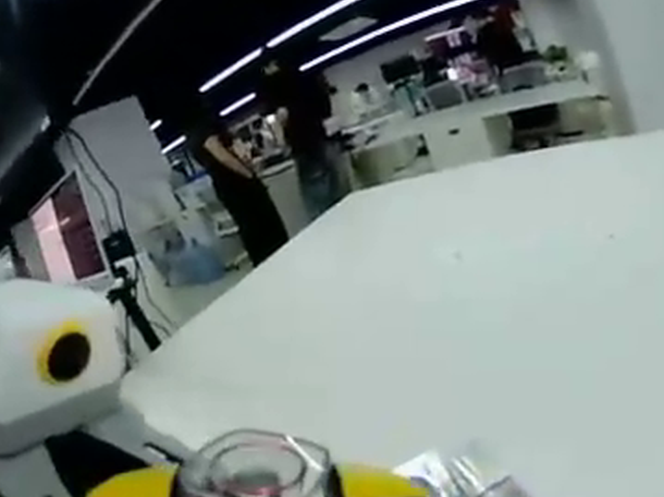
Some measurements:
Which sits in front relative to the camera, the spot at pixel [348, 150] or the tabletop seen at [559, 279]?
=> the tabletop seen at [559, 279]
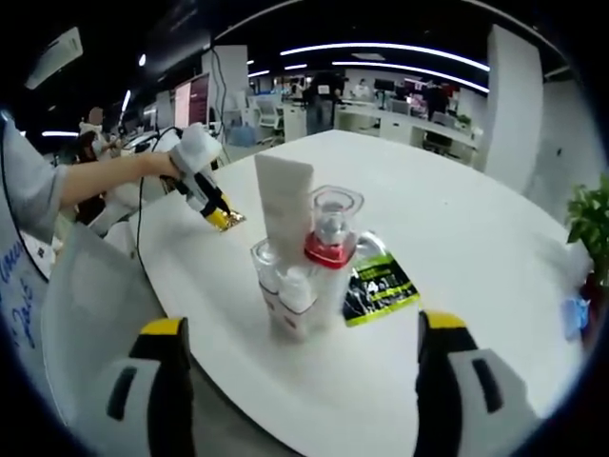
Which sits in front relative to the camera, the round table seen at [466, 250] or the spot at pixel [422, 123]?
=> the round table seen at [466, 250]
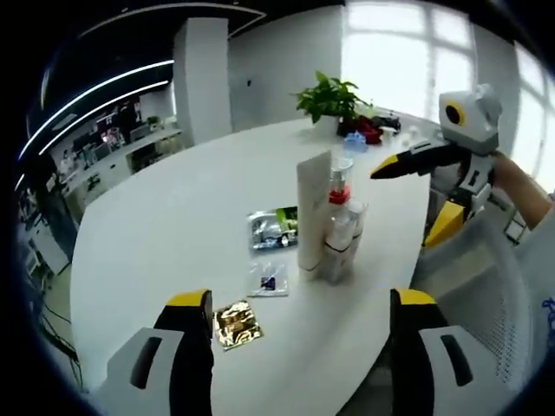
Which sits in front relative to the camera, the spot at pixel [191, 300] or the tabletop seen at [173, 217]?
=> the spot at pixel [191, 300]
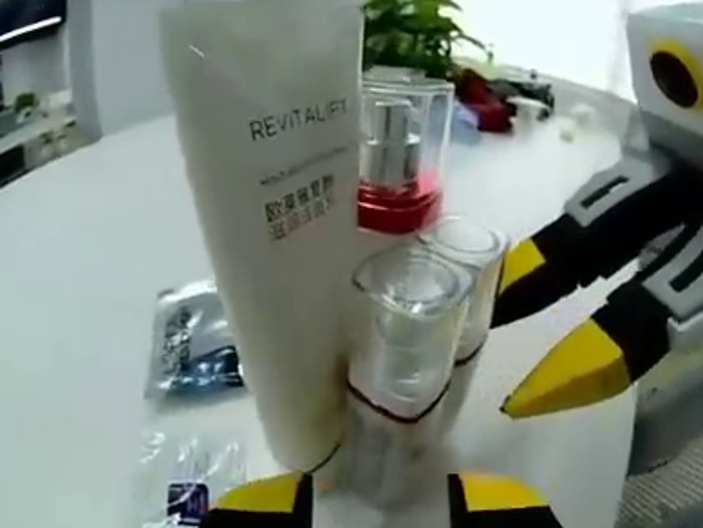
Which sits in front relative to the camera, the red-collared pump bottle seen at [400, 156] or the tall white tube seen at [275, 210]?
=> the tall white tube
